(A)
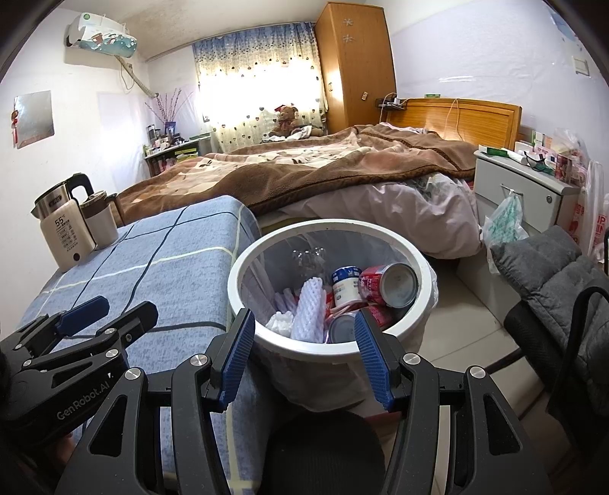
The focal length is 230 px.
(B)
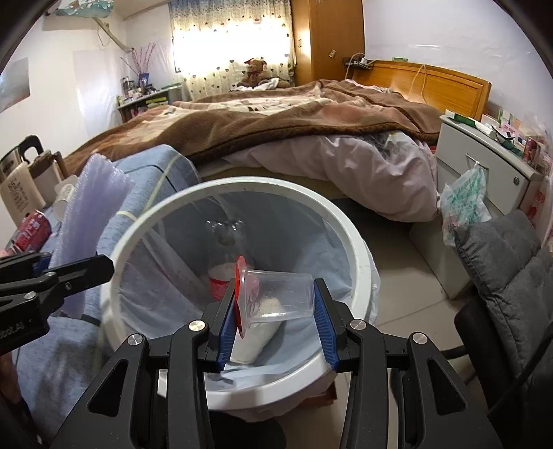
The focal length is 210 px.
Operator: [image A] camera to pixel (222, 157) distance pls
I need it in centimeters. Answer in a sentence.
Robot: Pixel (222, 157) is at a depth of 159.2 cm.
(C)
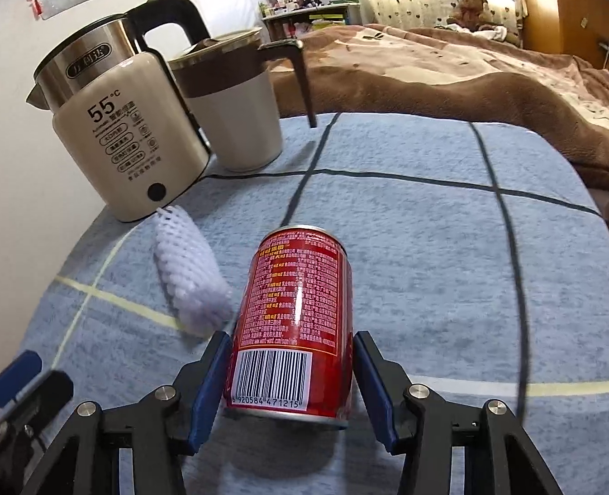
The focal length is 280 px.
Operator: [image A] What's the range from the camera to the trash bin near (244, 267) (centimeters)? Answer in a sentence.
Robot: In camera coordinates, the trash bin near (244, 267) has a depth of 29.7 cm.
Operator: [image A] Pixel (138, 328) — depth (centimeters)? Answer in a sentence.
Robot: The estimated depth of pixel (138, 328) from the camera is 11.4 cm.
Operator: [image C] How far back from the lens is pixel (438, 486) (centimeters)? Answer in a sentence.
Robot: The z-distance from the camera to pixel (438, 486) is 3.8 cm.
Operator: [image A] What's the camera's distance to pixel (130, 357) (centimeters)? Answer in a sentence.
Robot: Seen from the camera, pixel (130, 357) lies at a depth of 18.0 cm.
